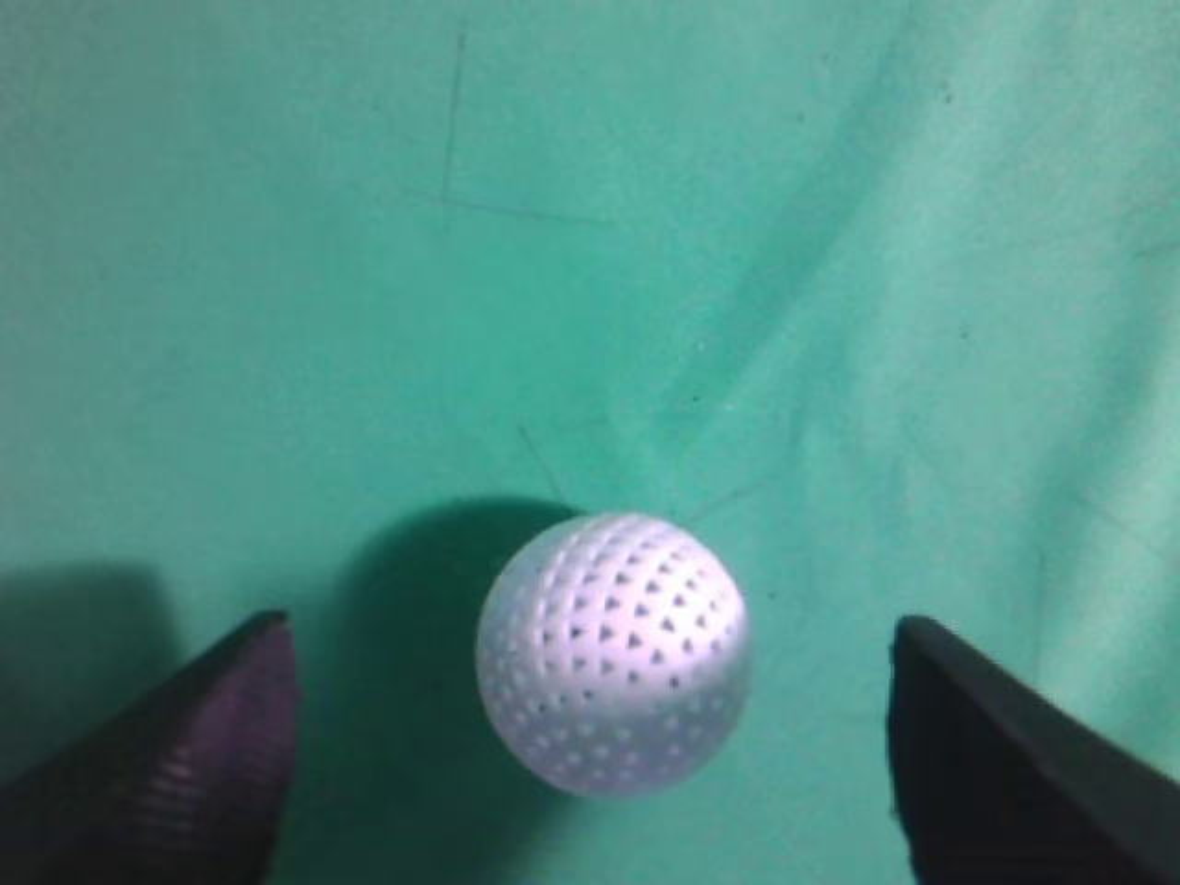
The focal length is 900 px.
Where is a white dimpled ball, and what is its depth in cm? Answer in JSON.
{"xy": [616, 653], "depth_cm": 11.6}
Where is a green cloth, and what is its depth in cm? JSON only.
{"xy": [555, 224], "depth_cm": 15.3}
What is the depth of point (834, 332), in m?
0.152
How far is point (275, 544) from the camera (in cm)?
15.9
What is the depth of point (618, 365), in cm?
15.2
